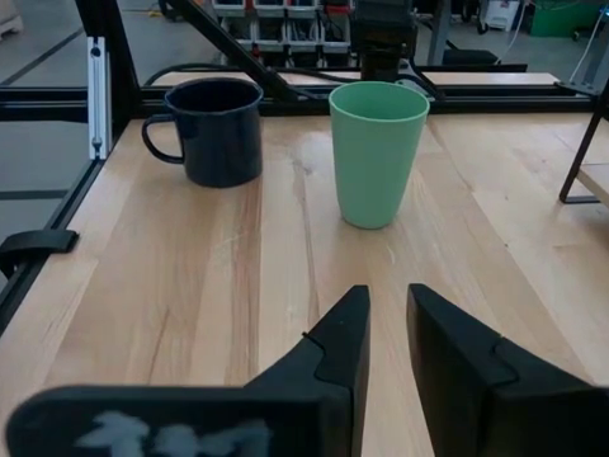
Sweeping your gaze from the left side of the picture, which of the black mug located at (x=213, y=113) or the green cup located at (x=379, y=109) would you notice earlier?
the black mug
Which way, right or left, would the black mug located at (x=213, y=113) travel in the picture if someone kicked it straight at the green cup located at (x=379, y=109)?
right
